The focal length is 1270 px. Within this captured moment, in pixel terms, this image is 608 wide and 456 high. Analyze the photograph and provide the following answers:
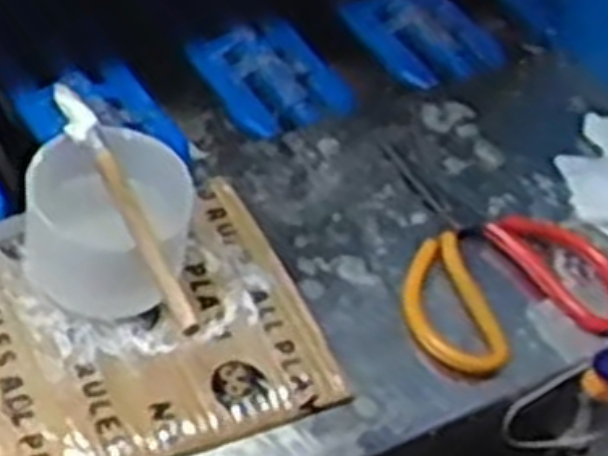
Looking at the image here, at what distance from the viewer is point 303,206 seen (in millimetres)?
841

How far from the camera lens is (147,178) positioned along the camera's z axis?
750 millimetres

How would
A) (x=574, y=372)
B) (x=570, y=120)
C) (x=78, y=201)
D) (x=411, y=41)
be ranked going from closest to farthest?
(x=78, y=201) < (x=574, y=372) < (x=570, y=120) < (x=411, y=41)

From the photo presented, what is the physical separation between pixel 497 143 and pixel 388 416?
25.2 cm

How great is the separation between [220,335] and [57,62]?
0.315 meters

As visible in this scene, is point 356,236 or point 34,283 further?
point 356,236

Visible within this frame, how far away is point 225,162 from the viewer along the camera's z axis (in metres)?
0.870

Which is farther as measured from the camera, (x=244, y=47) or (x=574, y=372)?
(x=244, y=47)

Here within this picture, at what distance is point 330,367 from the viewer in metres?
0.753

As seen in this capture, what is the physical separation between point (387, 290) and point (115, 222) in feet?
0.660

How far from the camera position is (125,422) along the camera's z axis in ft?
2.278

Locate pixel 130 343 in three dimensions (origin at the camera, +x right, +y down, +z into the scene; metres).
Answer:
(-0.100, 0.067, 0.727)

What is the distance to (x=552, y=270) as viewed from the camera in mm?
838

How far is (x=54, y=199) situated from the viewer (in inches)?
27.44

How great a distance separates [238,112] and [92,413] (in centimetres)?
35.5

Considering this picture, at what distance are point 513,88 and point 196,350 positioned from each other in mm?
372

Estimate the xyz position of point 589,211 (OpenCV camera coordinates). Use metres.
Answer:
(0.191, -0.011, 0.879)

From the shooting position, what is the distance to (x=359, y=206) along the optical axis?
0.858m

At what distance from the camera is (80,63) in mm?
946

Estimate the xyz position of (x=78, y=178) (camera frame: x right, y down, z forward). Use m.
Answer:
(-0.126, -0.028, 0.705)

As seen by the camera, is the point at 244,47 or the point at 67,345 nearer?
the point at 67,345

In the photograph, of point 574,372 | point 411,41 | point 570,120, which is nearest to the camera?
point 574,372

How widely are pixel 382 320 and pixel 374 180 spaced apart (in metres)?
0.126
